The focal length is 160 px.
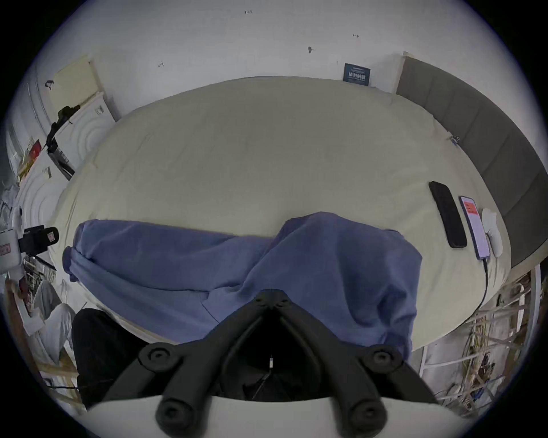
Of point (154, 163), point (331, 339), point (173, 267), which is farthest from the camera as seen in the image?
point (154, 163)

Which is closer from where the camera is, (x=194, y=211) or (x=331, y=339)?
(x=331, y=339)

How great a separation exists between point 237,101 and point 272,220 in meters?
0.467

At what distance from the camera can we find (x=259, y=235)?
201 millimetres

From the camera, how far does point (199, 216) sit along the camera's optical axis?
219 mm

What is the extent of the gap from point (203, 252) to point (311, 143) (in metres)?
0.269

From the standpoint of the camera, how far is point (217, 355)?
0.042 m

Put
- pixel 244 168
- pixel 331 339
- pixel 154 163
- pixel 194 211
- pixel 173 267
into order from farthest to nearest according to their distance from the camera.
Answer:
pixel 154 163, pixel 244 168, pixel 194 211, pixel 173 267, pixel 331 339

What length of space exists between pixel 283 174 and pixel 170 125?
0.440 m

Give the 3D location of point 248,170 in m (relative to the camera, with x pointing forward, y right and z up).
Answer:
(0.257, -0.042, 0.080)

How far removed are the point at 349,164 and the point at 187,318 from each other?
0.336m

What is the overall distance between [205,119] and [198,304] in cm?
45.7

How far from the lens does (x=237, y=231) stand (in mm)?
204

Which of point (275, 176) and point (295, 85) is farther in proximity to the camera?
point (295, 85)

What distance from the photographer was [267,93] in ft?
1.550

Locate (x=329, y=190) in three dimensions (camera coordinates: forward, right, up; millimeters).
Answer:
(231, 83, 43)

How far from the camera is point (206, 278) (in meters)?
0.175

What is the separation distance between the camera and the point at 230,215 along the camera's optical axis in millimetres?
217

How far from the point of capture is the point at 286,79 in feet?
2.060

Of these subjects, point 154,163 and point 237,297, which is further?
point 154,163

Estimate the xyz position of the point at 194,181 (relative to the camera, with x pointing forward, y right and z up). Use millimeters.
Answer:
(253, -137, 65)

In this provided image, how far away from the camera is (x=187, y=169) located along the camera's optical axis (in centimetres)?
27.1

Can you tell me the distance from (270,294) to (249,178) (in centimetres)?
19.5
